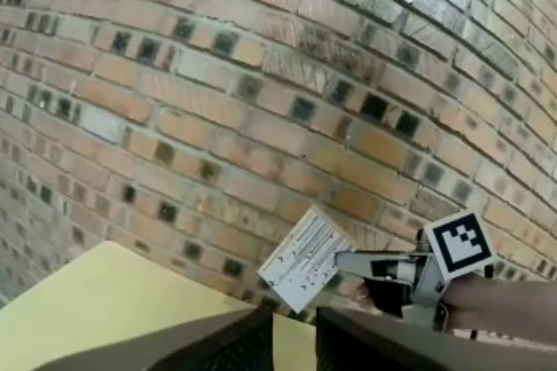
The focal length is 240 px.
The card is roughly 9 centimeters across.
